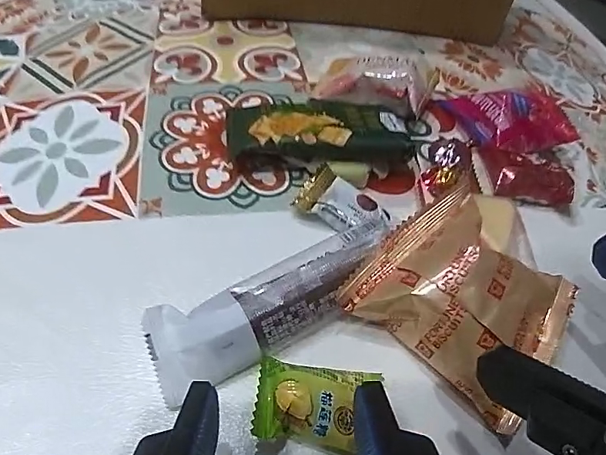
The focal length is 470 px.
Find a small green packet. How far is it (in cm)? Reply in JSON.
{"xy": [303, 402], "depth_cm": 14.1}
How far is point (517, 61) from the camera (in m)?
0.324
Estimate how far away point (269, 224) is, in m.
0.198
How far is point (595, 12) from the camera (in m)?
1.762
